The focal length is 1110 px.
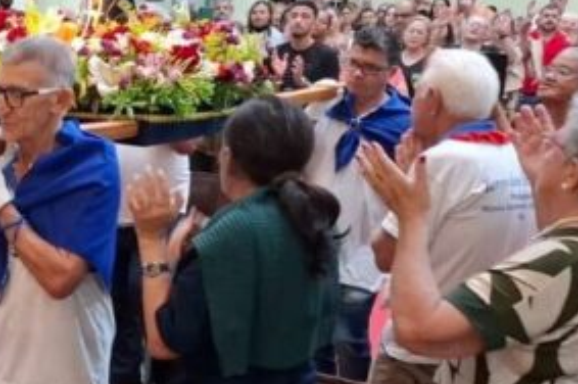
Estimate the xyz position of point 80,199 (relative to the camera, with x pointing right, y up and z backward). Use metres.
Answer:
(-0.44, -0.02, -2.35)

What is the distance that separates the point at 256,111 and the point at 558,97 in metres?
1.69

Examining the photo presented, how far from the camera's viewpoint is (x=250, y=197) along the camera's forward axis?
7.39 ft

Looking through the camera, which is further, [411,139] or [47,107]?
[411,139]

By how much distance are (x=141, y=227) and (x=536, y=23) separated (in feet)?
30.2

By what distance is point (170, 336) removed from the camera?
2.19 meters

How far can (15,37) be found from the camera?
2.88m

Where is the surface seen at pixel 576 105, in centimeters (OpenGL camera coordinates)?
(53, 16, -211)

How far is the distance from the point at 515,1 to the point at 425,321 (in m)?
15.2

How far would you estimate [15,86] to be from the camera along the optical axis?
7.62 ft

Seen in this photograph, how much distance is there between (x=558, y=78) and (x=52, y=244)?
1.97m

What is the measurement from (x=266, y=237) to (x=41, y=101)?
58 cm

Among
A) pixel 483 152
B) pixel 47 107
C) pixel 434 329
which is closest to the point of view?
pixel 434 329

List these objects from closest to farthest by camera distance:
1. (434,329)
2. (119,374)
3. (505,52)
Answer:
(434,329) < (119,374) < (505,52)

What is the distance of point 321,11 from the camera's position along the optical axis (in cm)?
779

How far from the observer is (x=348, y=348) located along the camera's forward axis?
13.1ft

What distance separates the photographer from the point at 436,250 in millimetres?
2822

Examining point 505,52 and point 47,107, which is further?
point 505,52

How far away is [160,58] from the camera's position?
305cm

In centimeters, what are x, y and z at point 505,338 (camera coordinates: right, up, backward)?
(38, -26, -200)

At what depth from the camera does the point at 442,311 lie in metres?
2.00

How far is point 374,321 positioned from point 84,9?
2958 millimetres

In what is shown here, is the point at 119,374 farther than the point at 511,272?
Yes
